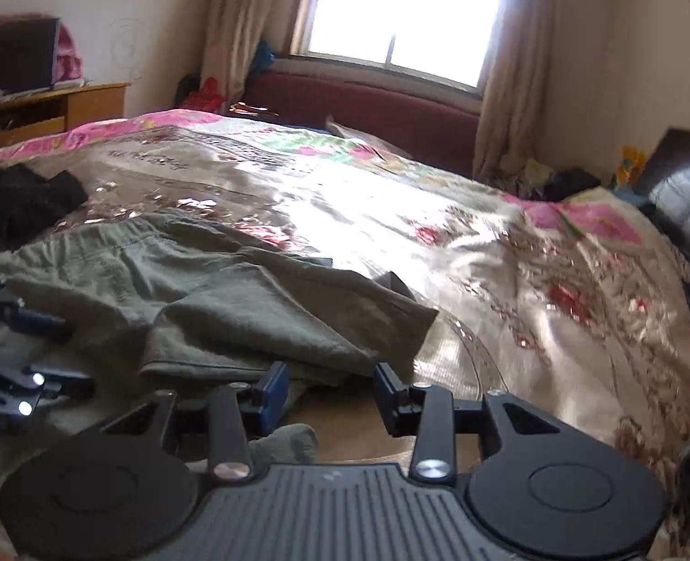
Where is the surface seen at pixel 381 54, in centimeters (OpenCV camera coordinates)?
(27.5, -160.3, 204.7)

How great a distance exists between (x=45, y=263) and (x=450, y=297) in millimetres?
441

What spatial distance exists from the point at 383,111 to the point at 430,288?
1.897m

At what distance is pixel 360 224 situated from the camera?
521mm

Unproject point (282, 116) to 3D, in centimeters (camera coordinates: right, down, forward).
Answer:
(-41.1, -110.2, 209.1)

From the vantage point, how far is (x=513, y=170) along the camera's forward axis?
1834 mm

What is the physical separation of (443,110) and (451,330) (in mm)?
1969

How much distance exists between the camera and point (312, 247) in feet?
1.361

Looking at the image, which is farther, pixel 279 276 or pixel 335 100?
pixel 335 100

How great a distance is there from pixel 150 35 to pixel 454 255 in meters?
2.477

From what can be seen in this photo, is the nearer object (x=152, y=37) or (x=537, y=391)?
(x=537, y=391)

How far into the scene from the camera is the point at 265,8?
6.050 ft

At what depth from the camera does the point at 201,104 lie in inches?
78.58

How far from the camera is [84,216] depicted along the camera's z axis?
1.111 ft

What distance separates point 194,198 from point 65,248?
0.774 ft

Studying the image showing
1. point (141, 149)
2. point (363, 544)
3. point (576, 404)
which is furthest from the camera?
point (141, 149)

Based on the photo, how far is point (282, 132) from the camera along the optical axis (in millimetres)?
1090

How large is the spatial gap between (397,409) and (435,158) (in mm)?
2096

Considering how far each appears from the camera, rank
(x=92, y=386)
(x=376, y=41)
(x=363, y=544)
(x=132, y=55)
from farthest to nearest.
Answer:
(x=376, y=41) → (x=132, y=55) → (x=92, y=386) → (x=363, y=544)

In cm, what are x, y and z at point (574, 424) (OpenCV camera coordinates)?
(21.0, 12.8, 24.0)

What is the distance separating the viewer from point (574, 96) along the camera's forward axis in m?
1.550

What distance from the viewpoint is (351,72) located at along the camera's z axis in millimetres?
2034

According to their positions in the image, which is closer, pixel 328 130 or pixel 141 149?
pixel 141 149
